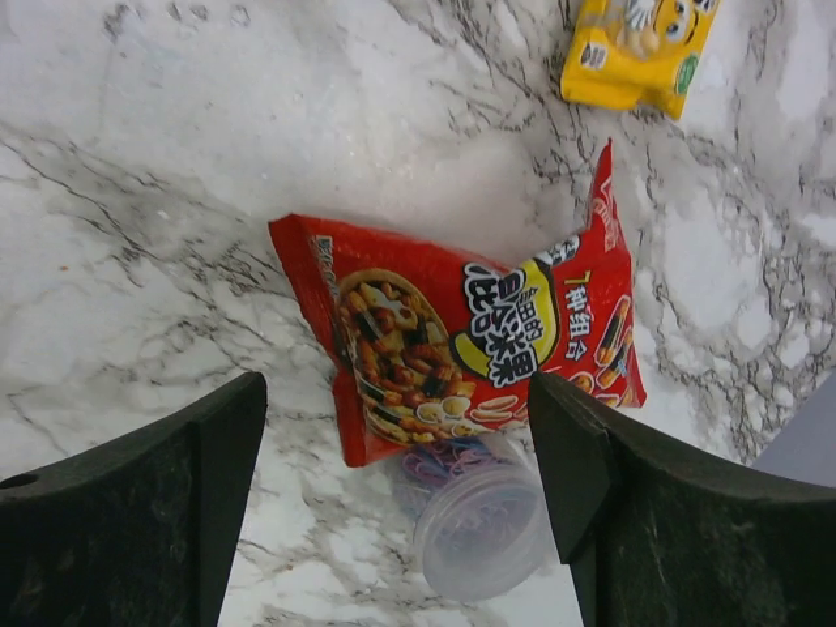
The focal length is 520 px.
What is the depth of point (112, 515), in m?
0.07
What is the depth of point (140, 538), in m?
0.08
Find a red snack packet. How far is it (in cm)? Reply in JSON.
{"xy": [436, 333], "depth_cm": 16.5}
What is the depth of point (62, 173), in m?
0.16
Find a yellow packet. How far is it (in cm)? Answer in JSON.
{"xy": [634, 52], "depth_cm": 18.3}
